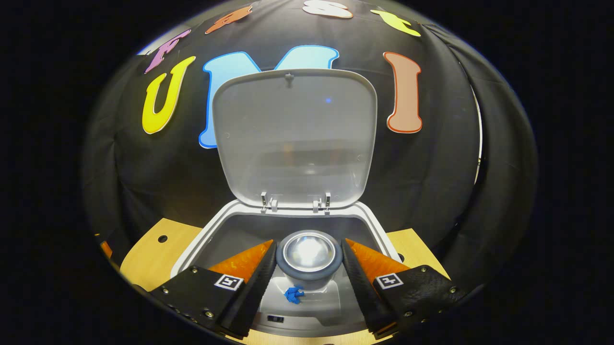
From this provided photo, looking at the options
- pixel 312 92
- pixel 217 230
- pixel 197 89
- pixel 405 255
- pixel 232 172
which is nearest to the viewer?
pixel 312 92

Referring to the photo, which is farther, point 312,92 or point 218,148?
point 218,148

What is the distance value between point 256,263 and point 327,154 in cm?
14.7

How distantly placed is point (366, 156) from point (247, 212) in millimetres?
184

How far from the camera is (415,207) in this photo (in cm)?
46.3

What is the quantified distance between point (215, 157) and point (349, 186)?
333 mm

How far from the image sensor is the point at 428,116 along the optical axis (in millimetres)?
333

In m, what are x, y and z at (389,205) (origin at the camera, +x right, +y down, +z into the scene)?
(0.271, 0.108, 0.449)

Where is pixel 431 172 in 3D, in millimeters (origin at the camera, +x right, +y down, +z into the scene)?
(439, -18, 411)

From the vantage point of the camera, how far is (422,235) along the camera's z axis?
498 mm

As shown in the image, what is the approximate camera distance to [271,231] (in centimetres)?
22.8

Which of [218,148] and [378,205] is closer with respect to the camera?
[218,148]

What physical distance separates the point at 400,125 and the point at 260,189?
396 mm

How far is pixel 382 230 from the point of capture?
0.15 metres

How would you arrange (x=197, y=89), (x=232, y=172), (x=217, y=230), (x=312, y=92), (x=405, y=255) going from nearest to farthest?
(x=312, y=92)
(x=217, y=230)
(x=232, y=172)
(x=197, y=89)
(x=405, y=255)

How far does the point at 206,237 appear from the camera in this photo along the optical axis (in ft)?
0.46

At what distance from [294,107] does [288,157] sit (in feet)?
0.22

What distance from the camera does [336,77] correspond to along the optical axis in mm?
128

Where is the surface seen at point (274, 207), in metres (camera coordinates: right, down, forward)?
(-0.049, 0.050, 0.210)

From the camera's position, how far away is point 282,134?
16.5 cm

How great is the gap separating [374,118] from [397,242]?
0.50 m

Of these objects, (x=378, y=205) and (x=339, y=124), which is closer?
(x=339, y=124)

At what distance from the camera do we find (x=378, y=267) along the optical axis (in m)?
0.08
